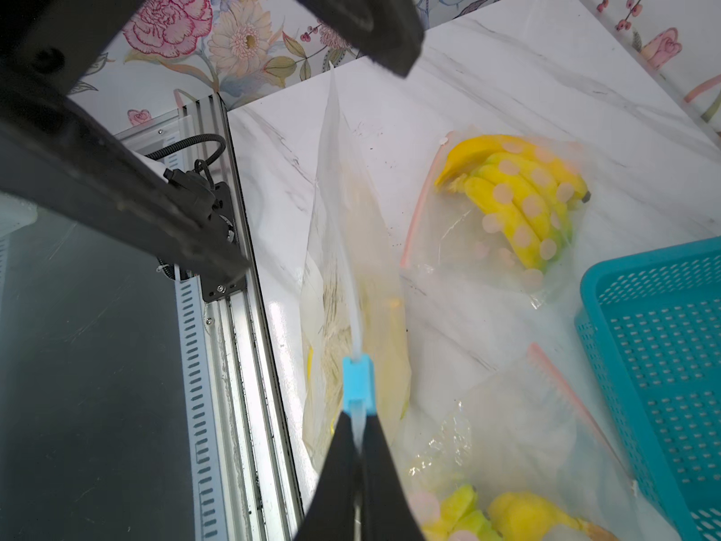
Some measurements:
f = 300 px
[INFO] the surface at (613,20) depth (from camera) (millimetres): 526
[INFO] Distance (the surface at (572,396), the surface at (522,216)) (millimetres): 207
[INFO] the surface at (673,391) to the surface at (674,197) straight line (millimetres): 249
[INFO] depth to the surface at (572,396) (millimetres): 366
[INFO] the surface at (673,391) distance from lens (millimetres): 359
[INFO] closer to camera (the surface at (522,216) vs the surface at (674,197)): surface at (522,216)
[INFO] measured distance the surface at (378,22) to the surface at (613,20) (millimetres): 723
